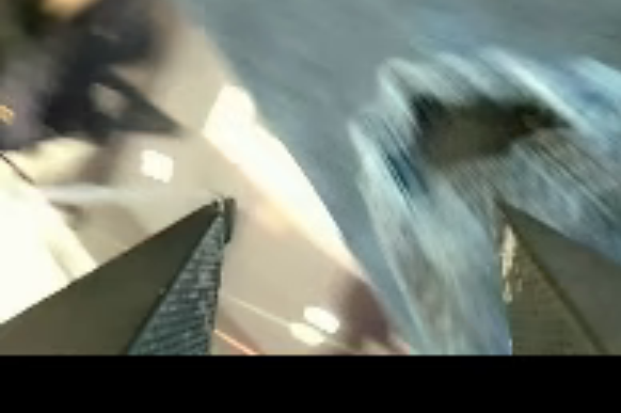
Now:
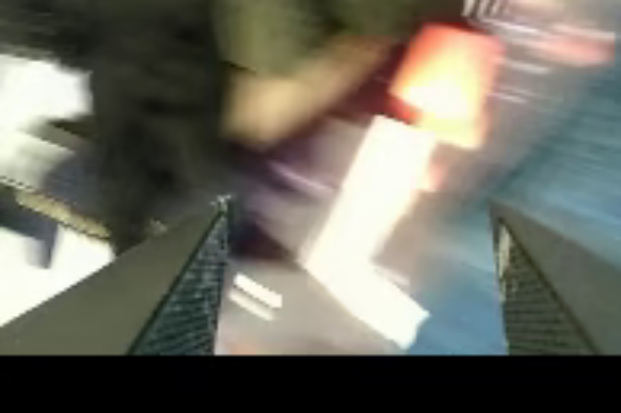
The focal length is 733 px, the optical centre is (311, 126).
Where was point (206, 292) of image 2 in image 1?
on the gripper
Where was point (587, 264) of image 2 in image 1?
on the gripper
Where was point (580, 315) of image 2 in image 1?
on the gripper
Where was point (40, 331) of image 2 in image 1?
on the gripper
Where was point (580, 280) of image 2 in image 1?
on the gripper
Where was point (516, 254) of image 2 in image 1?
on the gripper
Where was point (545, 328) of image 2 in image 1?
on the gripper
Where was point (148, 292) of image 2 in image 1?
on the gripper
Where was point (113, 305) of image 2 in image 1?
on the gripper
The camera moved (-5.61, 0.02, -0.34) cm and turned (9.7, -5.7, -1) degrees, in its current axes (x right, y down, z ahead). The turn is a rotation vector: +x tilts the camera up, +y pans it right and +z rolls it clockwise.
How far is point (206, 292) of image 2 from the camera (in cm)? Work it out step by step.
Same point in image 1: it moves with the camera, so can't triangulate
Depth ≈ 15.8 cm
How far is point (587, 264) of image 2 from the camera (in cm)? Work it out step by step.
Same point in image 1: it moves with the camera, so can't triangulate
Depth ≈ 13.6 cm
